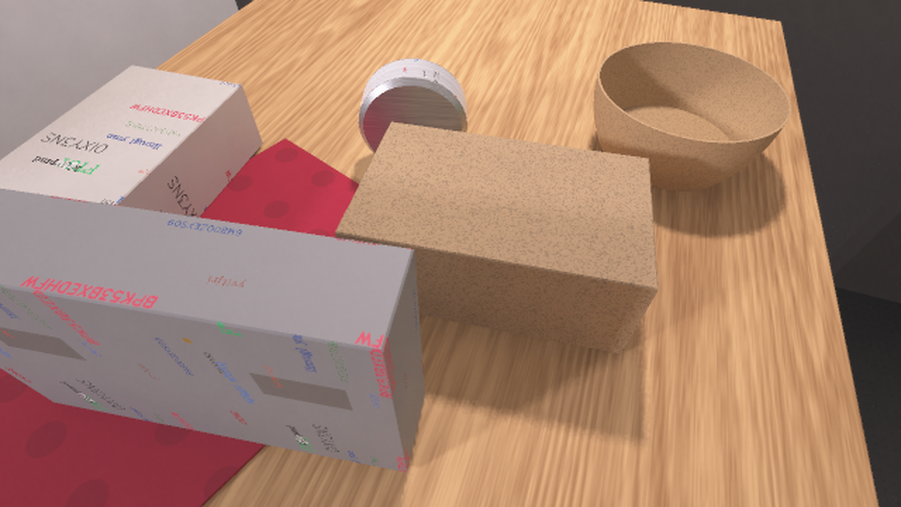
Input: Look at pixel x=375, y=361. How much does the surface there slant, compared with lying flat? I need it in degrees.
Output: 90
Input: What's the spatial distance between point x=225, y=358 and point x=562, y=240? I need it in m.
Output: 0.17
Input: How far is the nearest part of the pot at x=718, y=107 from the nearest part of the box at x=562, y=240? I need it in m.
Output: 0.05
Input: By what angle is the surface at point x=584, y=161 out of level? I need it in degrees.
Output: 0
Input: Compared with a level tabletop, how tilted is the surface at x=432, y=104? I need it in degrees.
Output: 90
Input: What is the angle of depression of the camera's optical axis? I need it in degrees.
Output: 50
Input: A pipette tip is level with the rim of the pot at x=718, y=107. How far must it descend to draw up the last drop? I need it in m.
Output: 0.06
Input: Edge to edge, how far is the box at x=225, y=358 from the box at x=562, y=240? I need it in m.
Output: 0.05
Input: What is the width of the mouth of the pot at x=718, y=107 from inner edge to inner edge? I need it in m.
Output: 0.14
